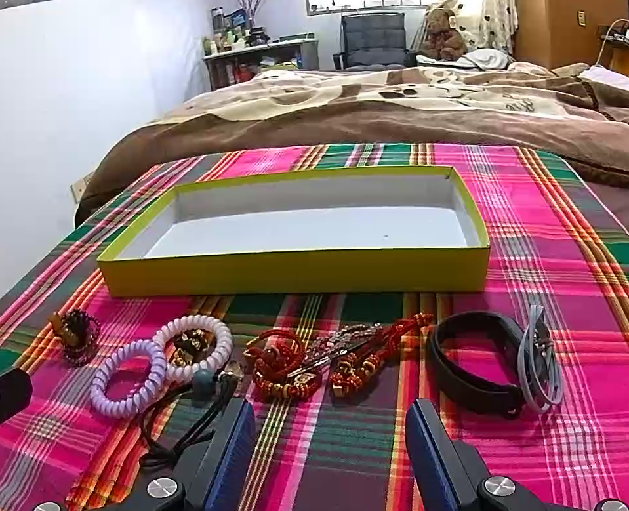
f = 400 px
* **range to the plaid cloth at (626, 393):** 15.6 cm
* **the jewelry at (290, 359) distance from viewpoint:** 20.6 cm
* **closer to camera (the yellow box at (290, 273) vs pixel (241, 368)):** pixel (241, 368)
* **nearest pick (pixel (353, 57), pixel (41, 145)):** pixel (41, 145)
